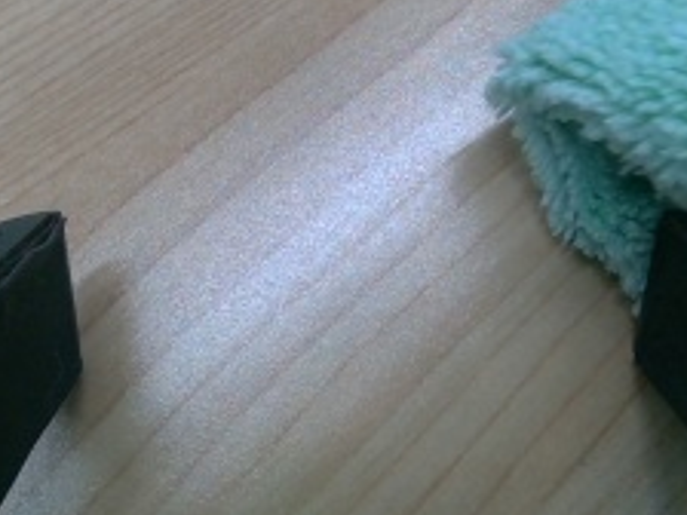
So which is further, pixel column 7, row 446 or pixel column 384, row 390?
Pixel column 384, row 390
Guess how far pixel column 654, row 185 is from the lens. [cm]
9.1 centimetres
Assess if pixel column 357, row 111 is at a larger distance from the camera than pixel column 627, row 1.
Yes
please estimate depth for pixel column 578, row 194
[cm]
9.4 centimetres
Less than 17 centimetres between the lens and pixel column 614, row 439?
Yes
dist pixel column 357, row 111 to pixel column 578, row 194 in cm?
3.9 centimetres
